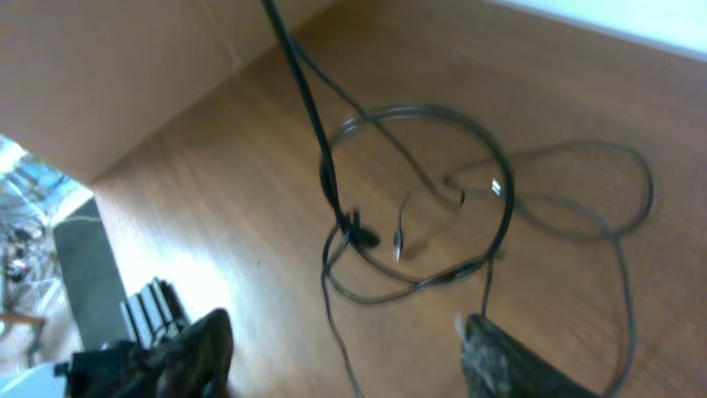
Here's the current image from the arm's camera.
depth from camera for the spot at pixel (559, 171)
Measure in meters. around 0.440 m
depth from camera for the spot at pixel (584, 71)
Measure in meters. around 0.513 m
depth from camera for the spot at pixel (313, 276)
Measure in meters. around 0.460 m
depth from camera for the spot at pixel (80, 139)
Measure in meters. around 0.676 m
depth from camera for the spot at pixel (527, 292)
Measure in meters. around 0.377 m
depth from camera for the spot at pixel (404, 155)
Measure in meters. around 0.518 m
